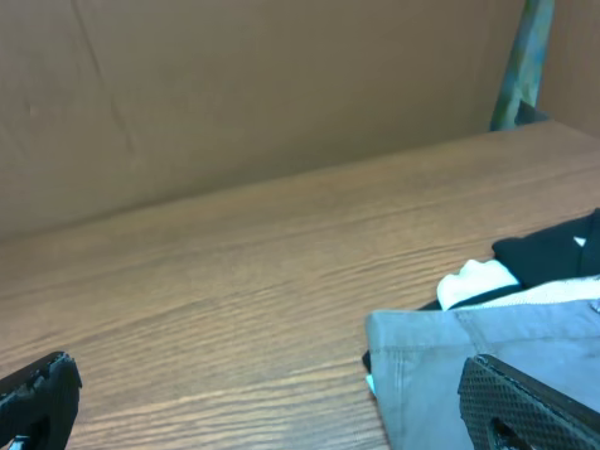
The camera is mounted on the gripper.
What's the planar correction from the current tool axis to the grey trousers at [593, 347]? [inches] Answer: Right: 9.2 inches, then down: 5.1 inches.
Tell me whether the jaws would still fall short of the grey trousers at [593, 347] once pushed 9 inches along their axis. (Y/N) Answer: N.
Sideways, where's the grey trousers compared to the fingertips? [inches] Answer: Right: 9.2 inches.
